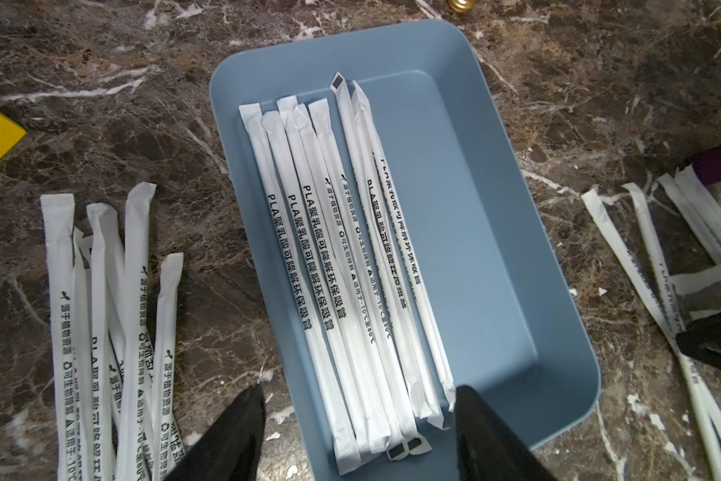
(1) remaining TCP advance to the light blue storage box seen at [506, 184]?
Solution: 14.3 centimeters
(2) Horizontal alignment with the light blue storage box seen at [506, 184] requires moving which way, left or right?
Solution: Right
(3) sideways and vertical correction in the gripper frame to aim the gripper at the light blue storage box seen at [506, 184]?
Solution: 11.3 centimeters right, 2.2 centimeters up
